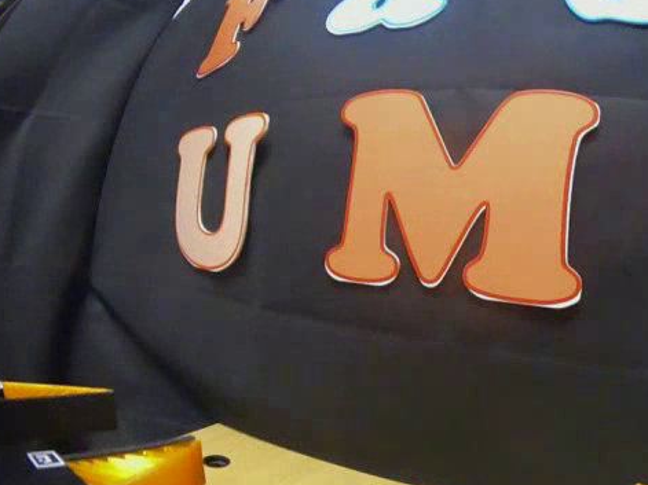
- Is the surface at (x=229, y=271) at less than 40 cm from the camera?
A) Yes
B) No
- B) No
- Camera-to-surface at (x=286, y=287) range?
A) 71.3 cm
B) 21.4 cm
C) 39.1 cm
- A) 71.3 cm
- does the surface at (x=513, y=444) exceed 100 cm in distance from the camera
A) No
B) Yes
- A) No
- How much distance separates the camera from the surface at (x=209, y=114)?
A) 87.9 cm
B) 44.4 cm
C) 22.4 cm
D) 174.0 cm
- A) 87.9 cm
